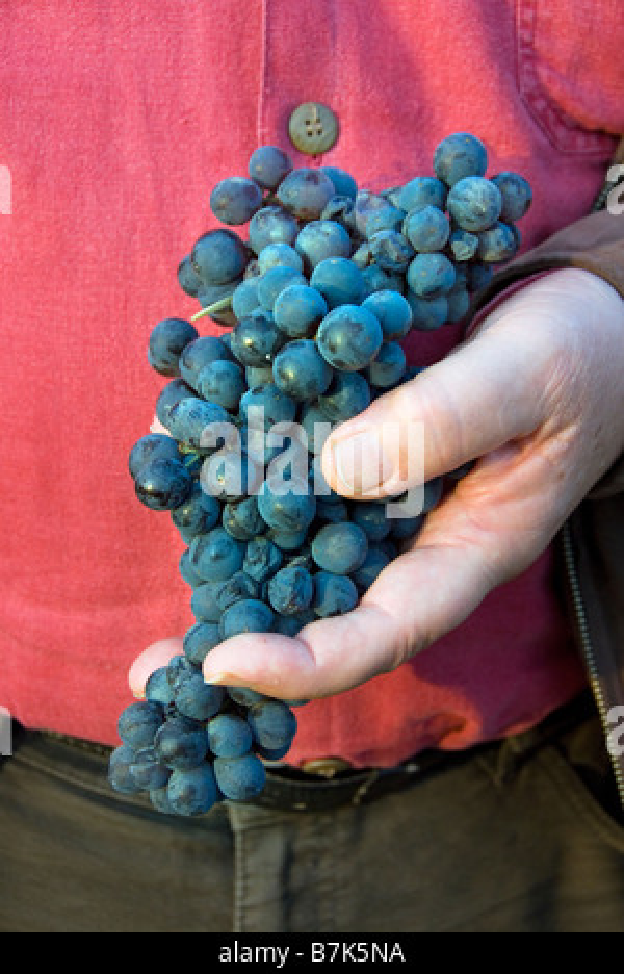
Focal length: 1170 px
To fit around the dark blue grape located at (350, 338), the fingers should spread 1.6 cm.
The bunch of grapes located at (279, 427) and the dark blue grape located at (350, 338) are 3.6 cm apart.
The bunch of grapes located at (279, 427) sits 32.0 cm from the camera.
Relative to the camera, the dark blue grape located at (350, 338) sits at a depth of 29.7 cm.
